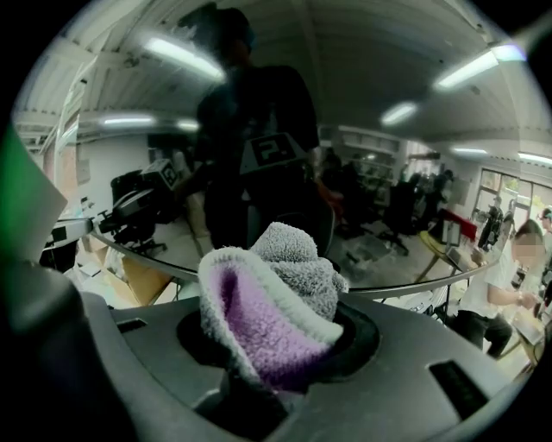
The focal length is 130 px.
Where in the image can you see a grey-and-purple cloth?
(284, 293)

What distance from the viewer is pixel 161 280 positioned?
0.490 metres
